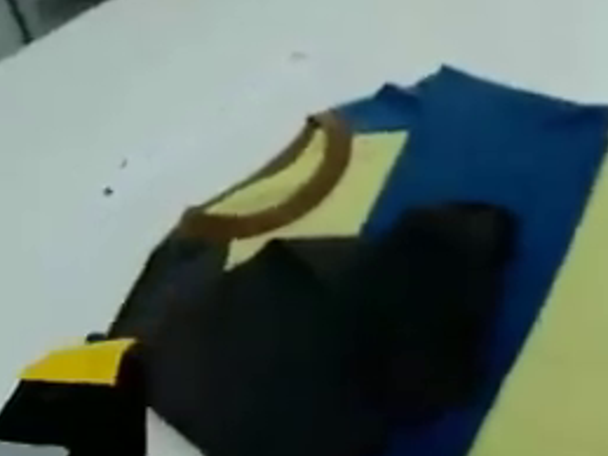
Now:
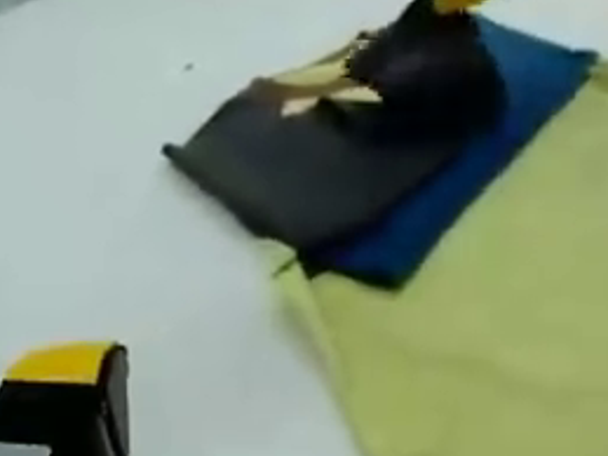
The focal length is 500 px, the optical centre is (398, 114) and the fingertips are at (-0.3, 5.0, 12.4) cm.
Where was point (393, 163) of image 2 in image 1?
[389, 342]
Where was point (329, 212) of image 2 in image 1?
[322, 439]
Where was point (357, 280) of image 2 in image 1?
out of view
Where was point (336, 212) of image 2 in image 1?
[331, 438]
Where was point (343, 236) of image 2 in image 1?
out of view
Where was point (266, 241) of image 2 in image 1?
out of view
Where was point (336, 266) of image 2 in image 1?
out of view
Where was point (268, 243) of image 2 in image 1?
out of view
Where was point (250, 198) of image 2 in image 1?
[212, 424]
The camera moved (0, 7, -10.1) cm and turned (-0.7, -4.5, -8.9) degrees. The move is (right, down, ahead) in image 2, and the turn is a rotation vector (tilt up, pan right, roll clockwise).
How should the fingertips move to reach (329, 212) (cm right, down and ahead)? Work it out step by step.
Same point in image 1: (322, 439)
Lens distortion: too large to triangulate
Depth by eye ≈ 27.8 cm
Right of the camera ≈ -3.9 cm
Down from the camera ≈ 5.6 cm
From the fingertips = (right, down, depth) - fingertips = (-3.9, 5.6, 27.8) - (-0.3, 5.0, 12.4) = (-3.6, 0.6, 15.4) cm
Between the fingers? no
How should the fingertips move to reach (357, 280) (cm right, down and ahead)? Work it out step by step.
Same point in image 1: out of view, so can't triangulate
Depth by eye ≈ 24.7 cm
Right of the camera ≈ -2.1 cm
Down from the camera ≈ 8.6 cm
From the fingertips = (right, down, depth) - fingertips = (-2.1, 8.6, 24.7) - (-0.3, 5.0, 12.4) = (-1.8, 3.6, 12.3) cm
Between the fingers? no
